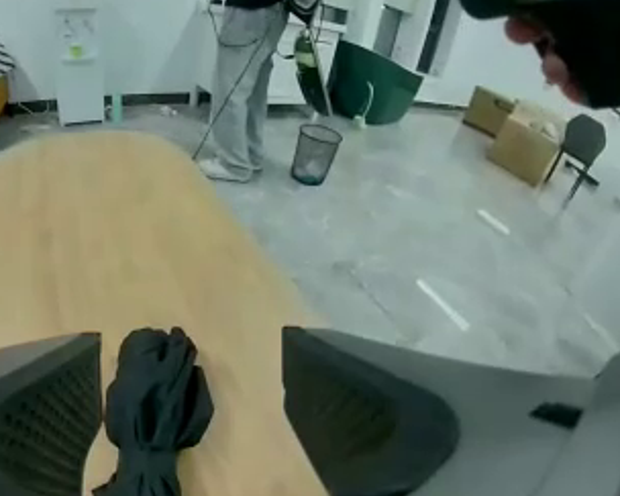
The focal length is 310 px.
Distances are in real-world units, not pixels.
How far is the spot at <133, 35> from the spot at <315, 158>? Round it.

About 1.4 m

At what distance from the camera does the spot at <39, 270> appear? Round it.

About 0.3 m

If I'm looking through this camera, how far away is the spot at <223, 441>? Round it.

About 0.3 m

